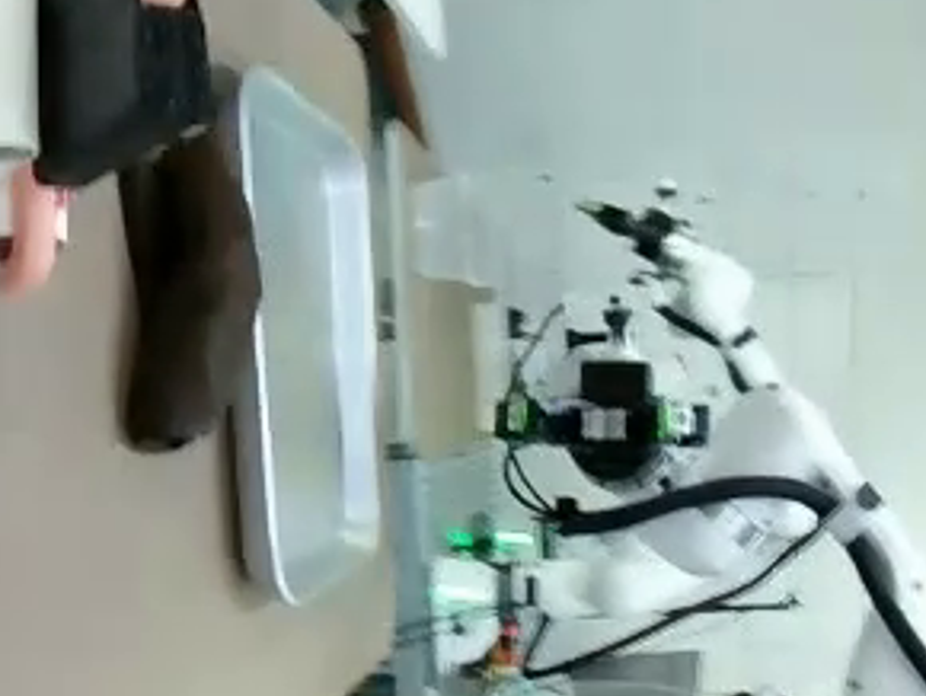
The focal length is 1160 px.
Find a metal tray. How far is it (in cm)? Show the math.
Location: (311, 407)
Endpoints: (293, 89), (315, 599)
Span in pixels = sqrt((315 - 293)^2 + (599 - 89)^2) = 510 px
Physical span ≈ 35.4 cm
Depth = focal length * physical span / span in pixels = 1160 * 35.4 / 510 = 80.5 cm
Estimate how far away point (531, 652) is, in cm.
248.1
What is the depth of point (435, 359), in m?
2.166
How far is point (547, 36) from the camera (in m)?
3.476
